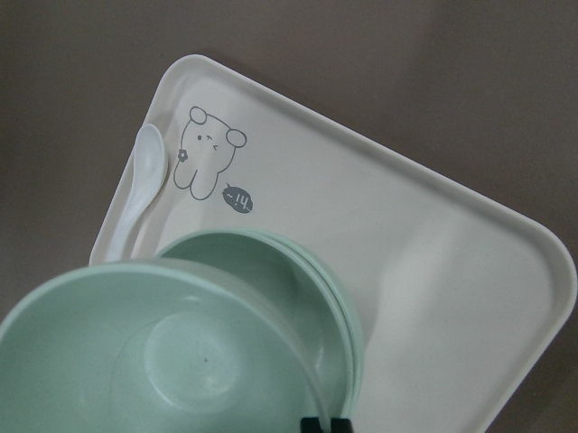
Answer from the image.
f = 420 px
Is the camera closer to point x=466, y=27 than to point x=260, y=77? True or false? True
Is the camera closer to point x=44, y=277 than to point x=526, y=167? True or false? False
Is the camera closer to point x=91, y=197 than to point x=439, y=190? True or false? False
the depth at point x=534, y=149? 217 millimeters
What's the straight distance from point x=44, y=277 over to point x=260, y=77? 299 millimeters
